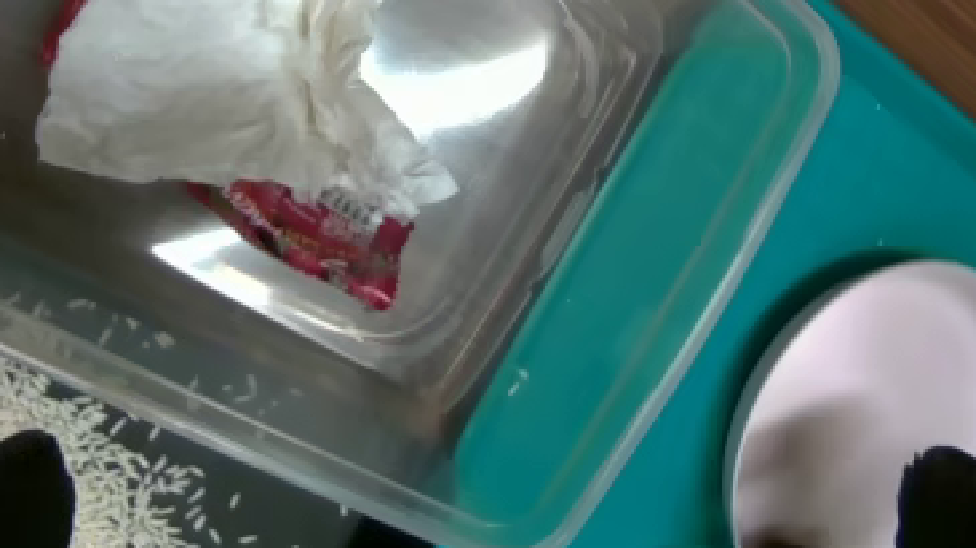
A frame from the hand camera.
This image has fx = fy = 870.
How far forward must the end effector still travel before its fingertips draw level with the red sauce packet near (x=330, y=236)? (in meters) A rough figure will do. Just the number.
0.17
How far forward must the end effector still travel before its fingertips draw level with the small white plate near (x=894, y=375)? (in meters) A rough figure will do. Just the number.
0.27
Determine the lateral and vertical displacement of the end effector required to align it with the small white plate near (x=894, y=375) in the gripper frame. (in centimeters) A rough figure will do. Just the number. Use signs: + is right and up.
(20, -20)
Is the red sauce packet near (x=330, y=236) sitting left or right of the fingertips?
left
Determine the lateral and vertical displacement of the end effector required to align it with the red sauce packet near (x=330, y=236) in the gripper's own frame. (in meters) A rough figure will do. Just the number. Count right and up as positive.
(-0.05, -0.07)
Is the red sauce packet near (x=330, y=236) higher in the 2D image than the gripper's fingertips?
yes
